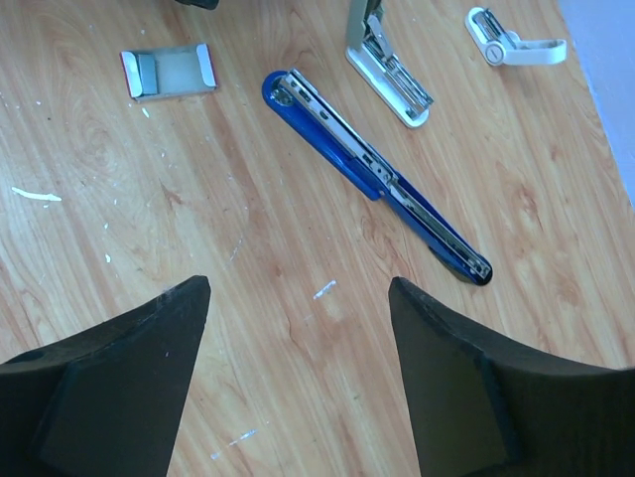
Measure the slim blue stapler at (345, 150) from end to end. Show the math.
True size ~ 28.5 cm
Edge pixels: (270, 75), (479, 284)
Size in the image = sqrt((479 - 270)**2 + (284 - 75)**2) = 296 px
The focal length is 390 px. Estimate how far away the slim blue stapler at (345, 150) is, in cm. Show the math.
Depth = focal length * true size / size in the image = 390 * 28.5 / 296 = 37.6 cm
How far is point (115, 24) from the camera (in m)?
0.32
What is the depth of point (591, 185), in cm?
46.5
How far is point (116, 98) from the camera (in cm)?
32.0
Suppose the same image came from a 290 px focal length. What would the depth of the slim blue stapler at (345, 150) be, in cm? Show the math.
Depth = focal length * true size / size in the image = 290 * 28.5 / 296 = 27.9 cm
